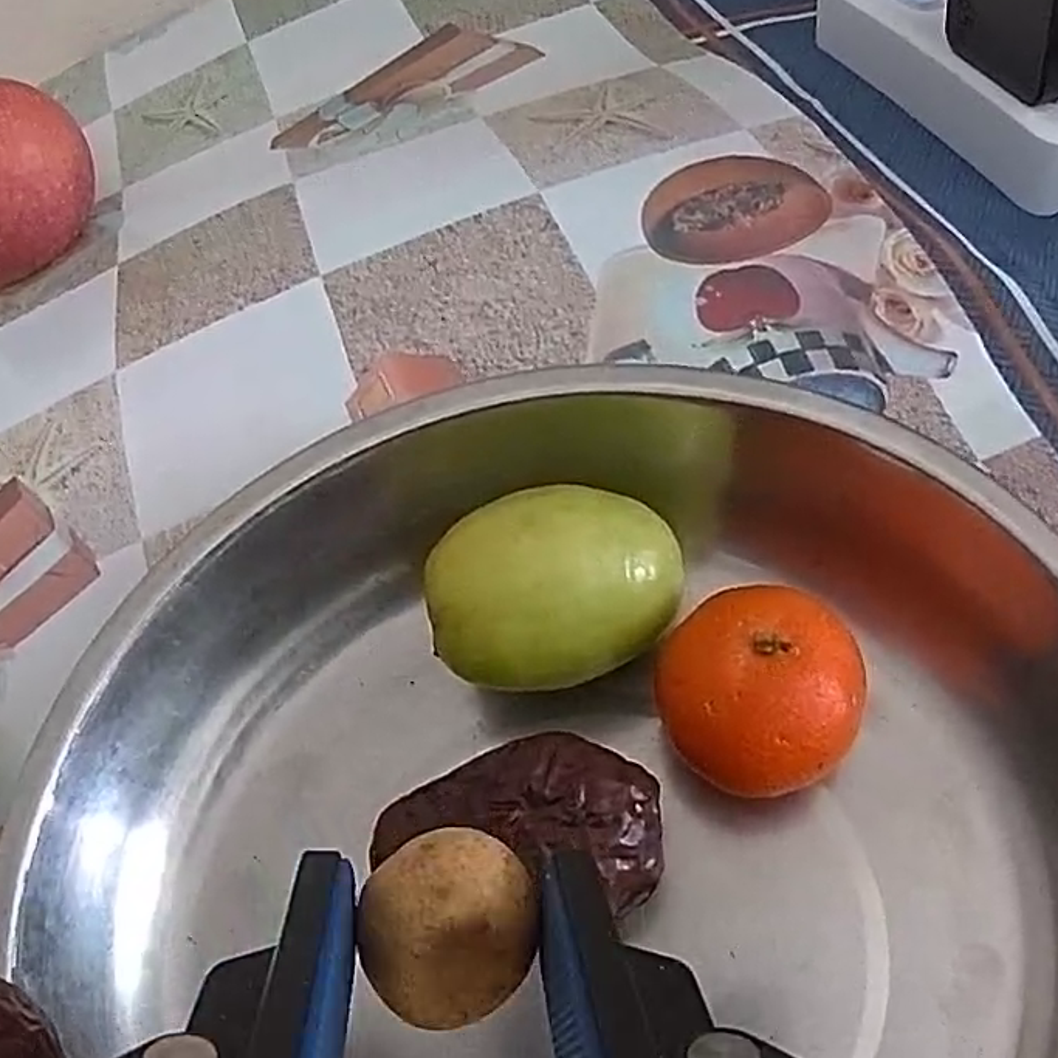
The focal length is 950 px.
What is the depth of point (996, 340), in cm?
19.4
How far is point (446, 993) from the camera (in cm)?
11.3
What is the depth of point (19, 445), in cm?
25.7
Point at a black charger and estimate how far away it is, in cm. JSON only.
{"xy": [1006, 34], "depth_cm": 18.6}
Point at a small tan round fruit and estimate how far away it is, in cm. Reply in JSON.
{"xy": [448, 928], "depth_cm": 11.2}
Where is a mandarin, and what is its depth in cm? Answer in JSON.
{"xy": [758, 688], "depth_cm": 15.1}
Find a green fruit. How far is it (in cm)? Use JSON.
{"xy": [553, 587], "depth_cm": 16.8}
